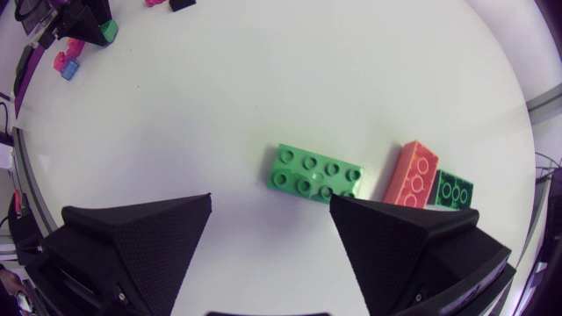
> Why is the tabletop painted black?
It's actually white.
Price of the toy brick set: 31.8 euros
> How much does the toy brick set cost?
The toy brick set costs 31.8 euros.
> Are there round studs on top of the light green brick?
Yes, it has round studs on top.
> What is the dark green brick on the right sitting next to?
It is next to a red-orange brick.
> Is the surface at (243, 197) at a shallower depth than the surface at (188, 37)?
Yep
